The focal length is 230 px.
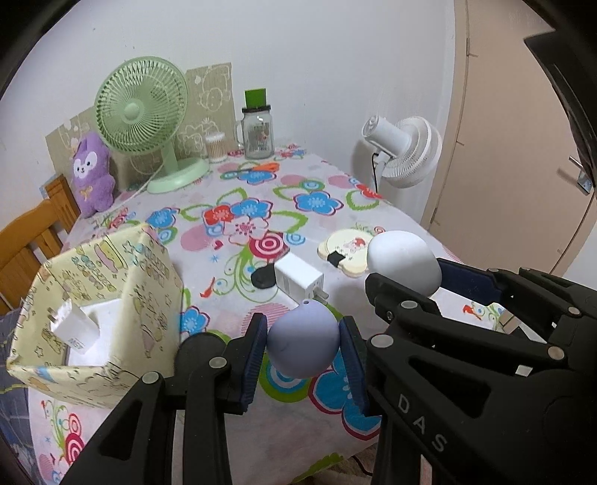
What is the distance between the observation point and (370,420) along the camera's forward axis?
6.00 inches

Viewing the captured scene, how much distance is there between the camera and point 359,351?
3.34 inches

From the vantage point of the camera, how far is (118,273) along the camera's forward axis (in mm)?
202

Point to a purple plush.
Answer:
(91, 175)

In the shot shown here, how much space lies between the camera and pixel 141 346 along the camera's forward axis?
124 millimetres

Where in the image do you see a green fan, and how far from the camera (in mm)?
(142, 108), 275 mm

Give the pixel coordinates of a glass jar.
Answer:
(258, 131)

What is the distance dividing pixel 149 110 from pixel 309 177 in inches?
14.16

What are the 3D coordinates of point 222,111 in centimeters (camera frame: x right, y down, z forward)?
(-22.3, -43.0, 53.0)

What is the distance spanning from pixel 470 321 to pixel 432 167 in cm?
59.4

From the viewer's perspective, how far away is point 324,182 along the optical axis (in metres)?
0.44

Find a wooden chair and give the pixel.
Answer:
[30,239]

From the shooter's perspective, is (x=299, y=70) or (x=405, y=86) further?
(x=405, y=86)

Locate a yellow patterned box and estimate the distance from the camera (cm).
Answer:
[112, 299], 22.1 cm

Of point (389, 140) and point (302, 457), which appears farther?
point (389, 140)

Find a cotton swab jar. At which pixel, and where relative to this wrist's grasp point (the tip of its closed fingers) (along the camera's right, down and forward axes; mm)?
(216, 147), offset (-222, -336, 399)

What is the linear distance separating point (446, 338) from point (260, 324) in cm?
8.1

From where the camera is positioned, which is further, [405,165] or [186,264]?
[405,165]

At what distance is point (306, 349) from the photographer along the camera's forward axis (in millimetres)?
108

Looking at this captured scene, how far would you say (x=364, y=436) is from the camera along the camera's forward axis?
14.3cm

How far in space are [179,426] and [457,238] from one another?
143.7cm

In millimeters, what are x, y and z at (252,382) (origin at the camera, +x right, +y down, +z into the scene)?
(-19, 47, 79)

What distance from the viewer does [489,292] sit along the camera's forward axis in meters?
0.09
